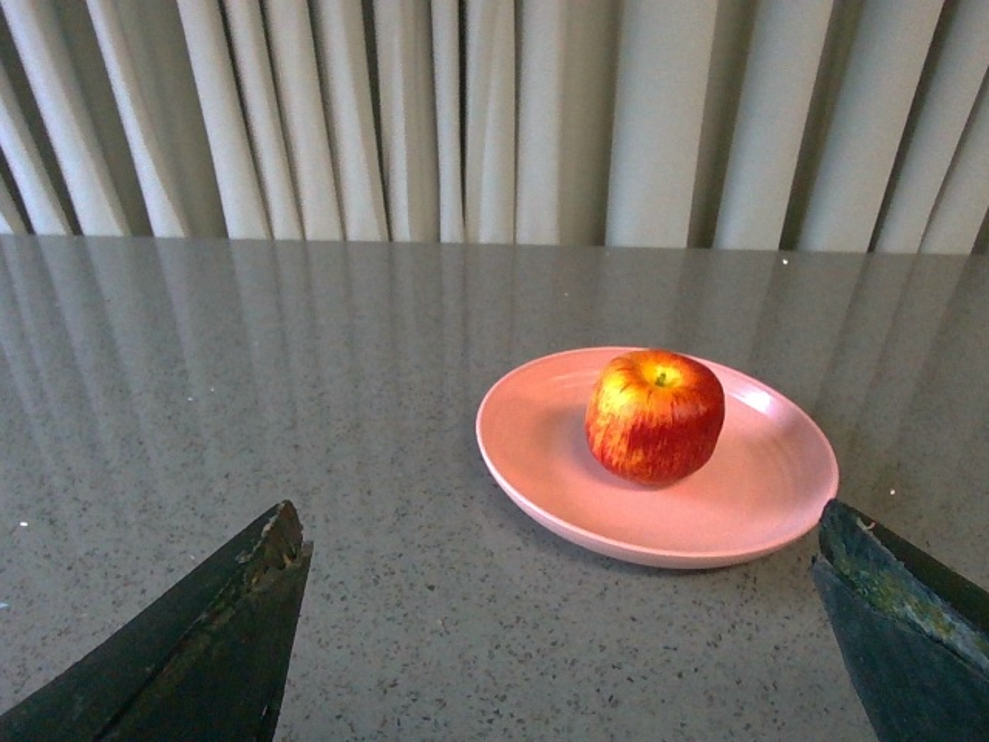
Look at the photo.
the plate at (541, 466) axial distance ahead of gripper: 0.205 m.
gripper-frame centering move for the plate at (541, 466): Right: 0.019 m, then down: 0.150 m.
